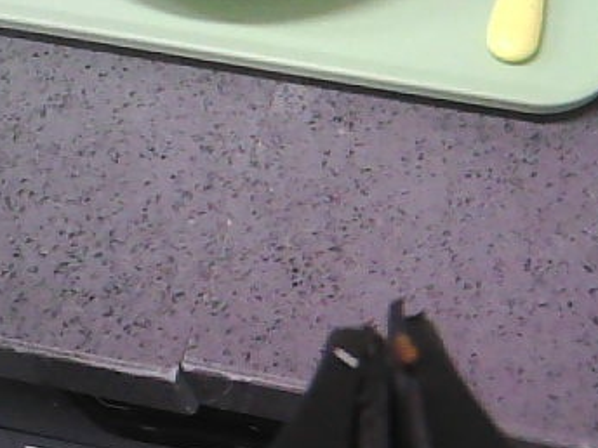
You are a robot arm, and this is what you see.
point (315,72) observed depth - 34.3 centimeters
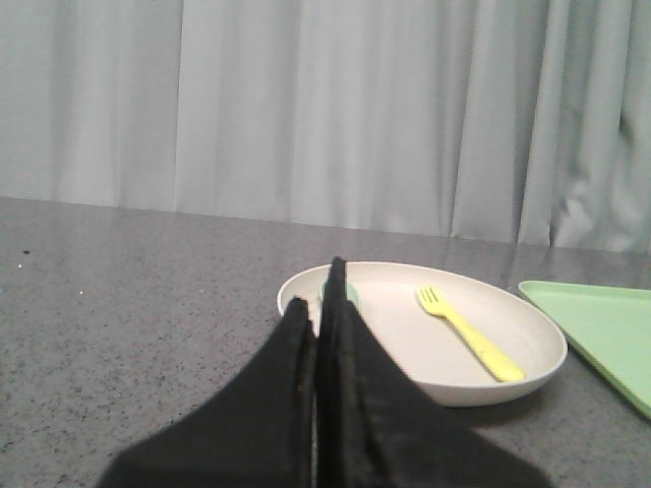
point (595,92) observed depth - 75.9 centimeters
